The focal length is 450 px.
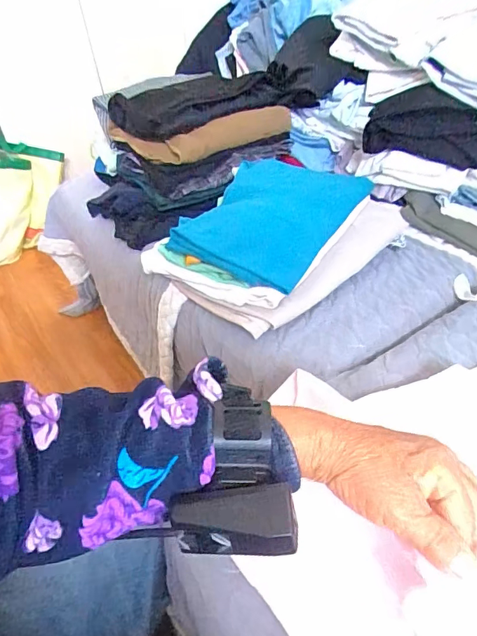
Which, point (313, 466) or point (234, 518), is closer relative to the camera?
point (234, 518)

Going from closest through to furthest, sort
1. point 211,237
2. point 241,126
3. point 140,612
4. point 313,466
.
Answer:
point 313,466, point 140,612, point 211,237, point 241,126

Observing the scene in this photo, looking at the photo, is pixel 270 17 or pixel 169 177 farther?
pixel 270 17

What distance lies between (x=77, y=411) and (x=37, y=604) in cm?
18.4

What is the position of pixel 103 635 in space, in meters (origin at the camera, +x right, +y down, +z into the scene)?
(-0.107, 0.252, 0.349)

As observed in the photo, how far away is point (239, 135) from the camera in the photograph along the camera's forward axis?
78.6cm

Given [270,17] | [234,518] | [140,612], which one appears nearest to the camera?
[234,518]

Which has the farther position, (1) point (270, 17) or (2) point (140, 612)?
(1) point (270, 17)

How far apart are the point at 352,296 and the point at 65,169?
1.574 metres

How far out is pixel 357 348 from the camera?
53.6cm

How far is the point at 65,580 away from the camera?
34.3 centimetres

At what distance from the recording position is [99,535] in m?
0.255

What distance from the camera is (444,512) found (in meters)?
0.261

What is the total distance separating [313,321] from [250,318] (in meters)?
0.079

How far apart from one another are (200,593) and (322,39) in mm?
822

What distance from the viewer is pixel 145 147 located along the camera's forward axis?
77.5 centimetres

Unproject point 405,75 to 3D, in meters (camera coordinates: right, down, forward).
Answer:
(0.254, -0.367, 0.696)

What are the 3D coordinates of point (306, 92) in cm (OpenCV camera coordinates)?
(11.9, -39.4, 80.2)

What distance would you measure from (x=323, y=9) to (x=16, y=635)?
1.046 meters

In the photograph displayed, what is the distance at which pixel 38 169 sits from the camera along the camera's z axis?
68.22 inches

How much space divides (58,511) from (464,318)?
48.3cm

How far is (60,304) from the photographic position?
1.399m

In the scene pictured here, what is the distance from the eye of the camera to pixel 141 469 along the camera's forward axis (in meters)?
0.252
